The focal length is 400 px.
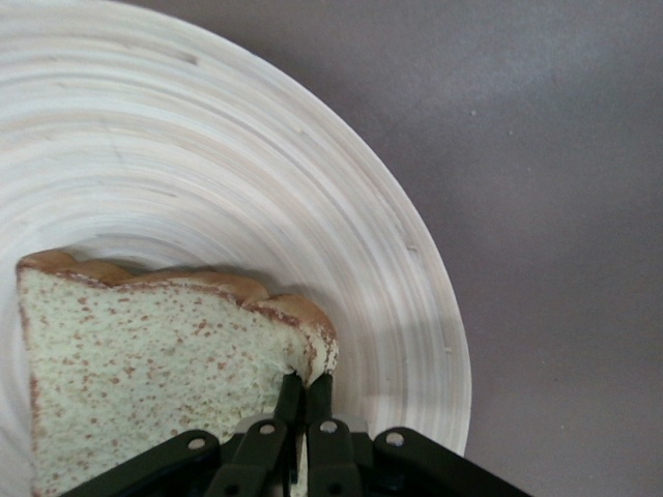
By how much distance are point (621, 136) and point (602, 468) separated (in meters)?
0.167

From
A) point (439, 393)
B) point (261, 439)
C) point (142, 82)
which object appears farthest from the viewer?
point (439, 393)

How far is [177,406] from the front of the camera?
167mm

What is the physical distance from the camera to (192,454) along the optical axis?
10.4 cm

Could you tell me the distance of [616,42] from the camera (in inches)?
6.54

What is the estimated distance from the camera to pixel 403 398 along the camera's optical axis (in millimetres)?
171

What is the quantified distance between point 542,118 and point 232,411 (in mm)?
182

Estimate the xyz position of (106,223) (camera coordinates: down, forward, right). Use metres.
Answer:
(-0.012, 0.172, -0.098)

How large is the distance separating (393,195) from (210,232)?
78 mm

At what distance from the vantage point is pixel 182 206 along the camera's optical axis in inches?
6.53

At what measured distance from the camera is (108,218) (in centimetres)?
17.1

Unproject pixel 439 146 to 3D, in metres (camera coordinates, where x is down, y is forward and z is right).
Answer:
(-0.046, 0.176, 0.047)

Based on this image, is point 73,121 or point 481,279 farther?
point 481,279

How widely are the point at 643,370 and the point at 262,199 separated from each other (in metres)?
0.199

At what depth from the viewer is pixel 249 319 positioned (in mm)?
156

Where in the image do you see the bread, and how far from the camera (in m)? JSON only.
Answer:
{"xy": [156, 351], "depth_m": 0.162}

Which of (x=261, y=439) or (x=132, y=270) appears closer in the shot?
(x=261, y=439)

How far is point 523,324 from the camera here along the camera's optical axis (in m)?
0.192
